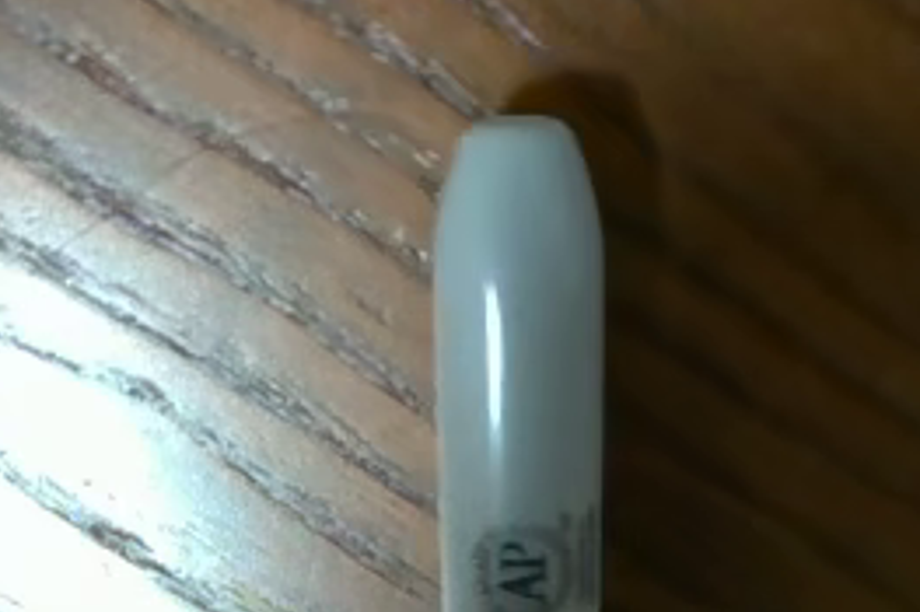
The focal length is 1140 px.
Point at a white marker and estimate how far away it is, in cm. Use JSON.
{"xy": [515, 225], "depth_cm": 7.3}
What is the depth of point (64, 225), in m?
0.08
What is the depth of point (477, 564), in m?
0.08
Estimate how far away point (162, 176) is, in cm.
7.8
